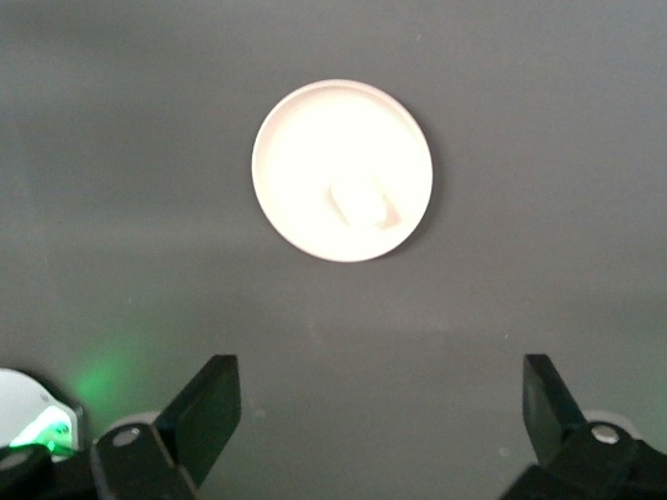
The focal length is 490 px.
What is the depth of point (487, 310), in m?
0.57
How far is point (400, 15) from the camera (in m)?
0.50
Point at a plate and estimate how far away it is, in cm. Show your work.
Pixel: (301, 149)
Opposite edges: (277, 105), (408, 236)
Size in the image = sqrt((408 - 277)^2 + (236 - 105)^2) = 185 px
Real size ≈ 19.8 cm
Depth = focal length * real size / size in the image = 490 * 19.8 / 185 = 52.4 cm
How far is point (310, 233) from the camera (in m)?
0.56
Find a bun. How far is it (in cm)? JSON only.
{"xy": [360, 203], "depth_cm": 51.8}
